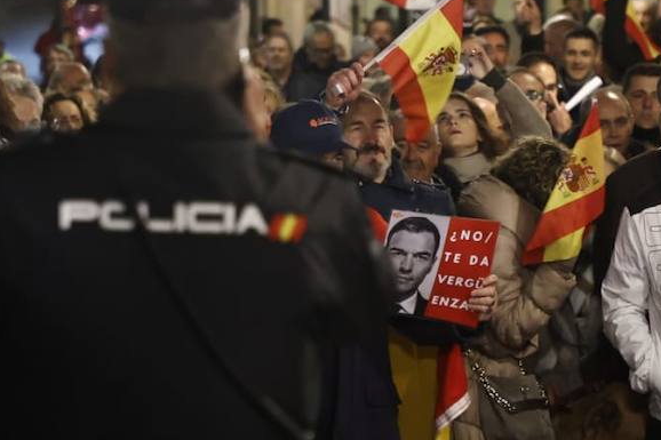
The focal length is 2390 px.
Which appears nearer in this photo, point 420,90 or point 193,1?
point 193,1

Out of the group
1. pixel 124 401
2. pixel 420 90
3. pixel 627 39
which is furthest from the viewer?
pixel 627 39

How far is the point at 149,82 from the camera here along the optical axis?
398 cm

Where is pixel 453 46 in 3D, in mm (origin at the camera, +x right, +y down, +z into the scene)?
(501, -710, 9747)

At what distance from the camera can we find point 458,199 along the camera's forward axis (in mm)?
9296

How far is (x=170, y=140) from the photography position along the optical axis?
3.89 meters

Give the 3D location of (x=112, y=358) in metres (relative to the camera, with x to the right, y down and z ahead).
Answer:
(-0.34, 0.21, 3.71)

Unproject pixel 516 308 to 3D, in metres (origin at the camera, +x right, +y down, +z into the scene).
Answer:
(0.69, 0.33, 8.84)

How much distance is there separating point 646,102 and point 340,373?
16.4ft

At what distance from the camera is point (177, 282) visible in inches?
147

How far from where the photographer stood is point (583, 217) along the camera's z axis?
8.93 m

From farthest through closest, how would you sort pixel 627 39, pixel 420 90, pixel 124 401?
pixel 627 39, pixel 420 90, pixel 124 401

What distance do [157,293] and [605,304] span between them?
17.8 feet

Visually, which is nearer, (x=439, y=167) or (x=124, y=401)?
(x=124, y=401)

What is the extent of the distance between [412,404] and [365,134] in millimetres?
1004

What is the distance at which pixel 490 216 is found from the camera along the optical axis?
8.95 meters

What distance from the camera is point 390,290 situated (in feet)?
13.5

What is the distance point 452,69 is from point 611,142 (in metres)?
1.70

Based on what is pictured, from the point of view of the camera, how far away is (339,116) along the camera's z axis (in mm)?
8691

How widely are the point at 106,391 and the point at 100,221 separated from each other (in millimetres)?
276

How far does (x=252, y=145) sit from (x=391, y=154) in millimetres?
4778

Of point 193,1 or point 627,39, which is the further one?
point 627,39

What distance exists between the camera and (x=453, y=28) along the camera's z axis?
9.93 m
